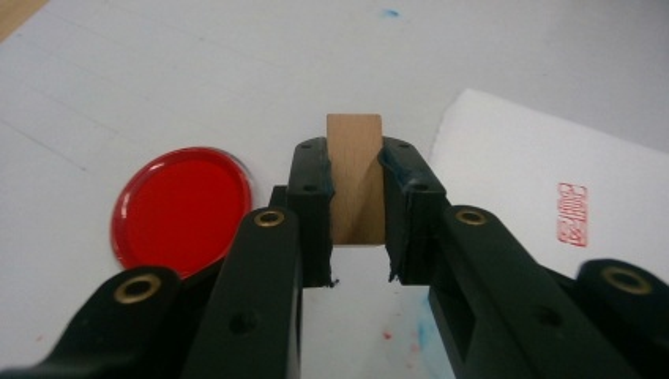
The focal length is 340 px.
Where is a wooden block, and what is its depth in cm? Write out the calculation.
Position in the image: (354, 130)
Edge pixels: (353, 116), (358, 244)
Apparent size = √((358 - 353)² + (244 - 116)²) = 128 px
True size ≈ 3.9 cm
Depth = focal length · true size / apparent size = 340 · 3.9 / 128 = 10.4 cm
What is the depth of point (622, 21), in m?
0.215
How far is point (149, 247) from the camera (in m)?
0.173
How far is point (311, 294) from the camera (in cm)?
16.9
